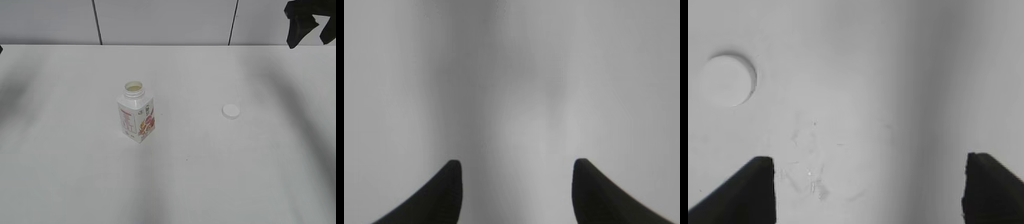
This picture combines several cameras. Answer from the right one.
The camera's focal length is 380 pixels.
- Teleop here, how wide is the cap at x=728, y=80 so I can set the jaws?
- 4.2 cm
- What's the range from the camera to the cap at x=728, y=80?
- 29.7 cm
